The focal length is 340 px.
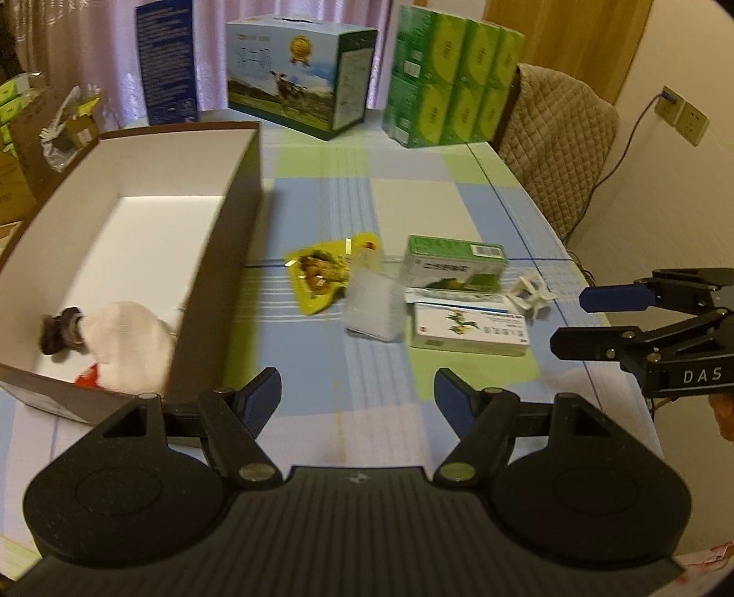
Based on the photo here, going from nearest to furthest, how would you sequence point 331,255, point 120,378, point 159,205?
point 120,378 → point 331,255 → point 159,205

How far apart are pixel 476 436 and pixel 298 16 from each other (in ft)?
2.384

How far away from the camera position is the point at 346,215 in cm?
45.0

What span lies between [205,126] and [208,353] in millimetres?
285

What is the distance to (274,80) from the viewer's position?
522 millimetres

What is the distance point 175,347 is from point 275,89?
53.9 cm

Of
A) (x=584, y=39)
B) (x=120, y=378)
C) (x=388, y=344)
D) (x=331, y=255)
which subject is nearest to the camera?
(x=120, y=378)

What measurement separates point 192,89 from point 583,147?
942 mm

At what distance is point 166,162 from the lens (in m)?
0.383

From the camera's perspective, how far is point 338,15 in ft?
3.532

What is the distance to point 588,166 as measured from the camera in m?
0.783

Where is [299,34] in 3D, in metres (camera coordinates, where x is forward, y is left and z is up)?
(0.434, 0.100, 0.414)

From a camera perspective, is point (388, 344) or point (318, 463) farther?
point (388, 344)

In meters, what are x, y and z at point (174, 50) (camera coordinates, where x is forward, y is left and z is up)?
(0.359, 0.278, 0.357)

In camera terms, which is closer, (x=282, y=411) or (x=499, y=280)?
(x=282, y=411)

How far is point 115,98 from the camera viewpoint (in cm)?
108.6

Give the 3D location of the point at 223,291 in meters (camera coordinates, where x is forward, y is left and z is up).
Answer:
(0.284, 0.121, -0.001)

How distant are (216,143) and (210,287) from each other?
0.766 ft

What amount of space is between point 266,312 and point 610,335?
30.1 cm

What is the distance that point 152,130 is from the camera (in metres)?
0.344

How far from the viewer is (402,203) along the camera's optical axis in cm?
48.3

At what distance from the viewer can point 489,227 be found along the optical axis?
0.481 m

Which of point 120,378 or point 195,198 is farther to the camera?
point 195,198
